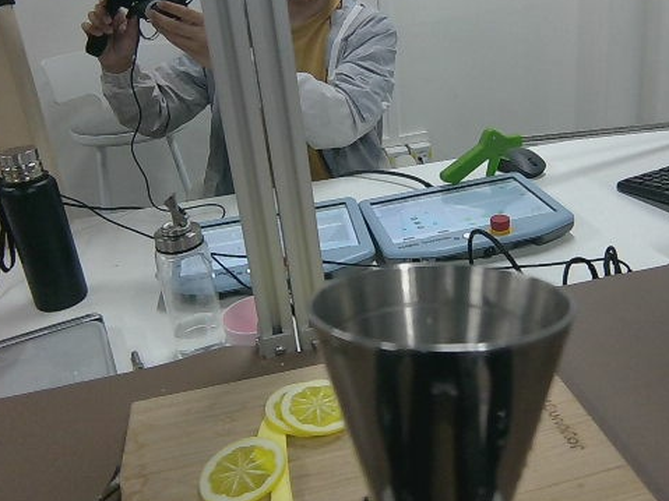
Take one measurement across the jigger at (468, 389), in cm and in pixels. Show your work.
Physical span ~ 4.9 cm
Edges: (335, 389), (548, 389)
Span in the image = 548 - 335 = 213 px
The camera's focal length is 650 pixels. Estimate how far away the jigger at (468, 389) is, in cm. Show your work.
Distance from the camera = focal length * physical span / span in the image = 650 * 4.9 / 213 = 15.0 cm
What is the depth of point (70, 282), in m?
0.90
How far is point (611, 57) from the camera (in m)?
2.42
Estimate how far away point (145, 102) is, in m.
1.35
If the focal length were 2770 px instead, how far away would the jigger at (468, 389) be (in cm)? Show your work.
Distance from the camera = focal length * physical span / span in the image = 2770 * 4.9 / 213 = 63.7 cm
